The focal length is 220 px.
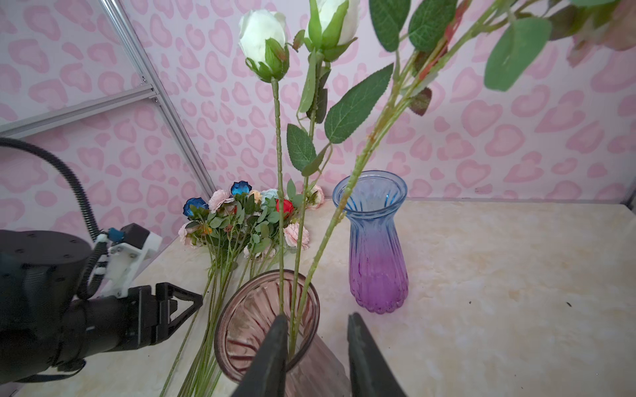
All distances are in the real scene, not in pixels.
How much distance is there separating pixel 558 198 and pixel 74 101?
1198 mm

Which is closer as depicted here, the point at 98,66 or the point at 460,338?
the point at 460,338

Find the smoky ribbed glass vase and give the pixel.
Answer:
[240, 330]

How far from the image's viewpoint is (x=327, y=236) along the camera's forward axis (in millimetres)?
185

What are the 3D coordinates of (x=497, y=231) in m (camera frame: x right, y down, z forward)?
(0.384, 0.062, 0.470)

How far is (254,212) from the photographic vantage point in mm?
635

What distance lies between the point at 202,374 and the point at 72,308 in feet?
0.784

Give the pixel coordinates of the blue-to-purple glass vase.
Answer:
[376,257]

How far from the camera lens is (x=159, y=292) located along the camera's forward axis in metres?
0.287

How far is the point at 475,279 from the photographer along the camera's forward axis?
401 millimetres

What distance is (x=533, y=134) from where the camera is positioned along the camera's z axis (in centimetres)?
46.9

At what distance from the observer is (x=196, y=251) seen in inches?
25.44

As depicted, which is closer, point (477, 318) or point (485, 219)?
point (477, 318)

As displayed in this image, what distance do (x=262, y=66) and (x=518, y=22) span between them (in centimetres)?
18.8

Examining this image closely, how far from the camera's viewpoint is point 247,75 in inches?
24.19

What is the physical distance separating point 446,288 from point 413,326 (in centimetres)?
9.4

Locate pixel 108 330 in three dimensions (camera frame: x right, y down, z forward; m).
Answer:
(-0.228, 0.134, 0.243)

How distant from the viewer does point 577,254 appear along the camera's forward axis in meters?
0.397
